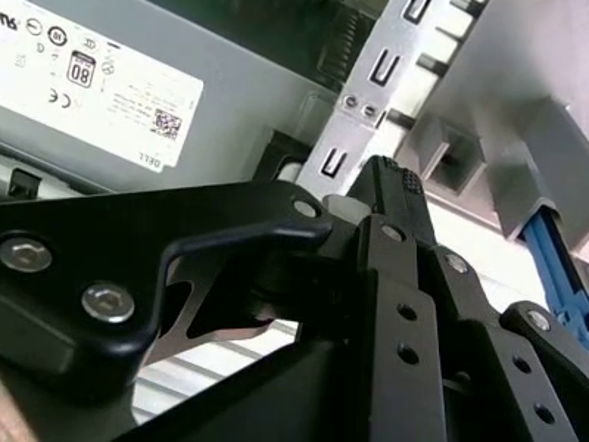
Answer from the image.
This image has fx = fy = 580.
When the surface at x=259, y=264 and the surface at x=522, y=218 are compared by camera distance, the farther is the surface at x=522, y=218.
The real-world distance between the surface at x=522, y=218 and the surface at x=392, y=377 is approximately 29.7 centimeters.
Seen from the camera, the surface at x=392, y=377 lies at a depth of 7.7 centimeters.
